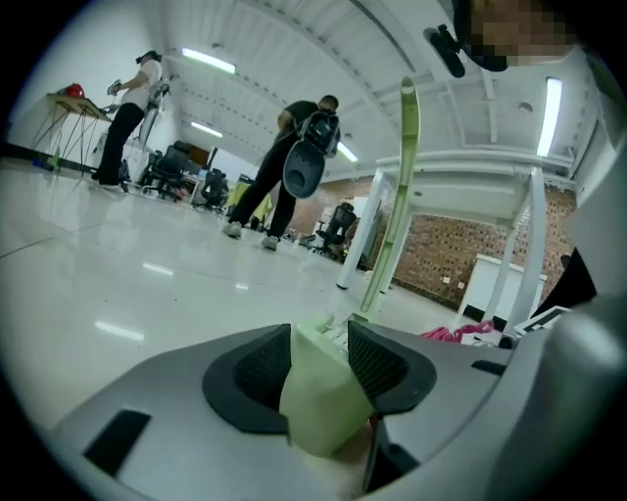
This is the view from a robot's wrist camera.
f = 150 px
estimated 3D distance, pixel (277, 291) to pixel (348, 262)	42 centimetres.
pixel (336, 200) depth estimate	432 centimetres.
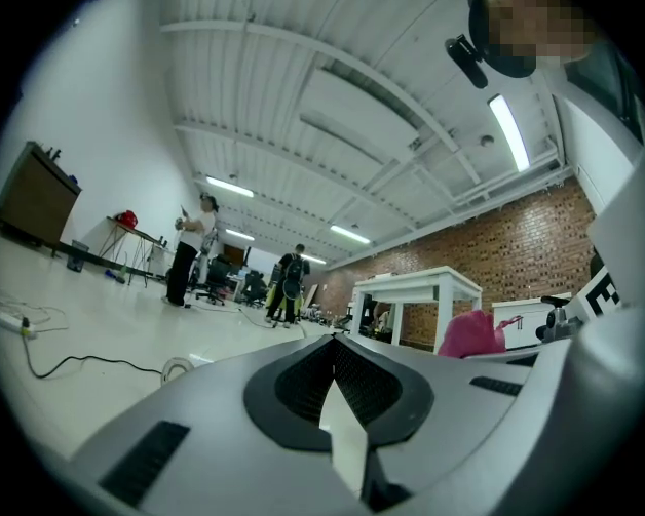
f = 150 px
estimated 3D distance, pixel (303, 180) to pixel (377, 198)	162 centimetres.
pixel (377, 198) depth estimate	307 centimetres.
